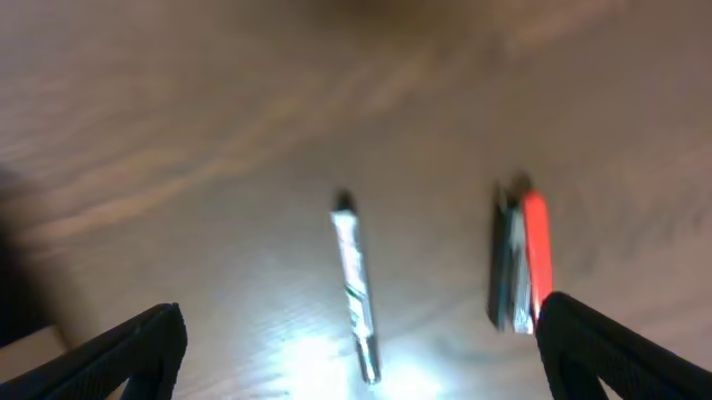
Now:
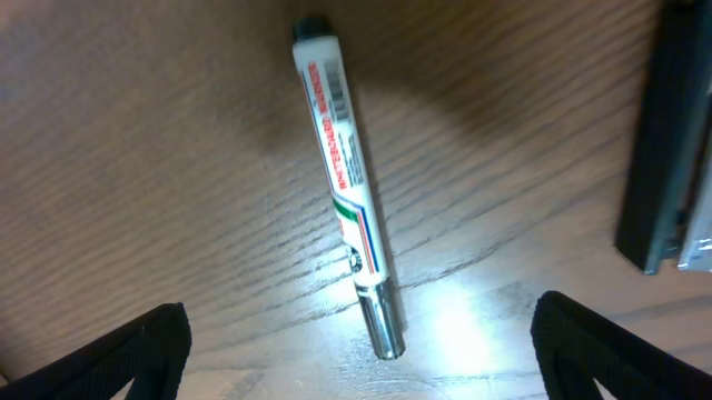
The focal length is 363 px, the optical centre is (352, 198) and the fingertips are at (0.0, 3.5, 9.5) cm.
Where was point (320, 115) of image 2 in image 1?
[347, 248]
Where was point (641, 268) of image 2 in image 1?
[497, 328]
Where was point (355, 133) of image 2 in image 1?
[363, 259]
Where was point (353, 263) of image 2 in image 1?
[352, 320]
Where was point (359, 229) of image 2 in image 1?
[361, 305]
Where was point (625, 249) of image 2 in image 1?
[491, 319]
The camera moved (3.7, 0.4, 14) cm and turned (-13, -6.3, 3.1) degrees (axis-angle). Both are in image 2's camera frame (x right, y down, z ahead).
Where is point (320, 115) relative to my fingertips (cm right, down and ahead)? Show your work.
In image 1: (347, 248)
Lens distortion: small
Without the rotation = (347, 248) rotated by (13, 6.3, -3.1) degrees = (388, 164)
Shift in x = 388 - 320 = 68 px
Pixels from centre = 388 - 352 = 36 px
Depth = (focal length × move right - pixels from centre × move ahead) / shift = (363 × 3.7 - 36 × 14) / 68 = (1343.1 - 504) / 68 = 839.1 / 68 = 12.3 cm
Right of the camera = (x - centre x) × depth / focal length = (320 - 352) × 12.3 / 363 = -1.1 cm
Down from the camera = (y - centre y) × depth / focal length = (115 - 198) × 12.3 / 363 = -2.8 cm
From the fingertips = (right, down, depth) - fingertips = (-1.1, -2.8, 12.3) - (0.0, 3.5, 9.5) = (-1.1, -6.3, 2.8) cm
Between the fingers? no
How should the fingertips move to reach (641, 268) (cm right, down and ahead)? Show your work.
In image 1: (497, 328)
Lens distortion: small
Without the rotation = (497, 328) rotated by (13, 6.3, -3.1) degrees = (541, 236)
Shift in x = 541 - 641 = -100 px
Pixels from centre = 541 - 352 = 189 px
Depth = (focal length × move right - pixels from centre × move ahead) / shift = (363 × 3.7 - 189 × 14) / (-100) = (1343.1 - 2646) / (-100) = -1302.9 / (-100) = 13.0 cm
Right of the camera ≈ 10.5 cm
Down from the camera ≈ 2.6 cm
From the fingertips = (right, down, depth) - fingertips = (10.5, 2.6, 13.0) - (0.0, 3.5, 9.5) = (10.5, -0.9, 3.5) cm
Between the fingers? no
